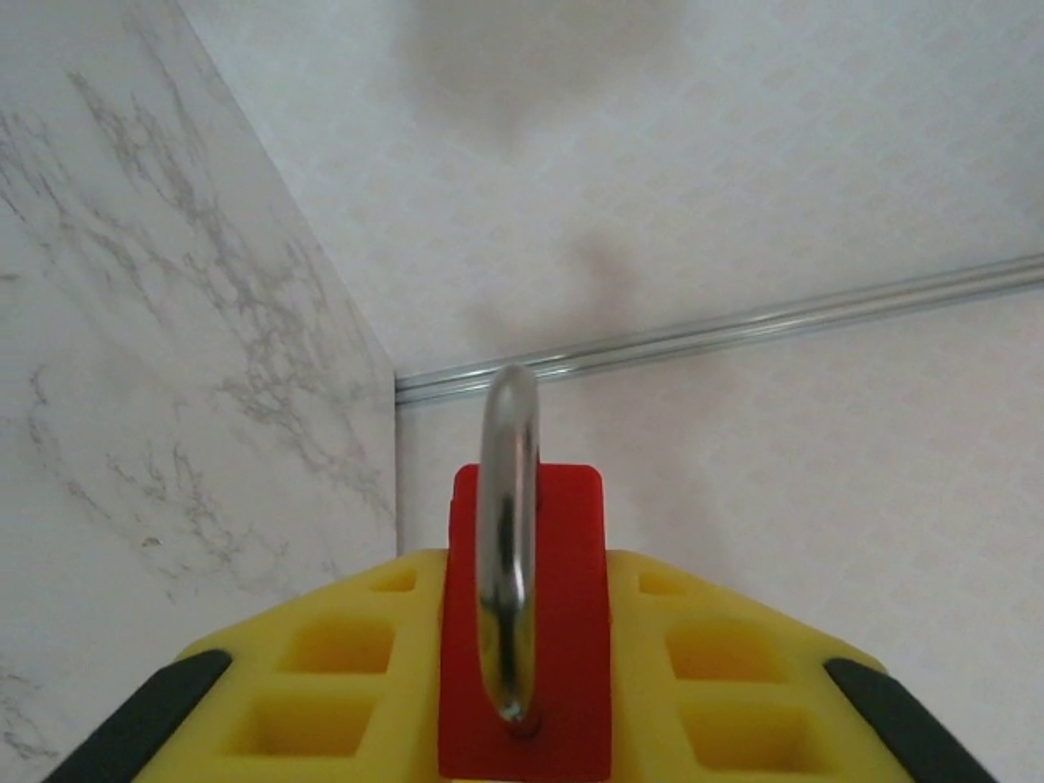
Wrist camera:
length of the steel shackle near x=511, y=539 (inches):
1.5
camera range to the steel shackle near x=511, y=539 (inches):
2.5
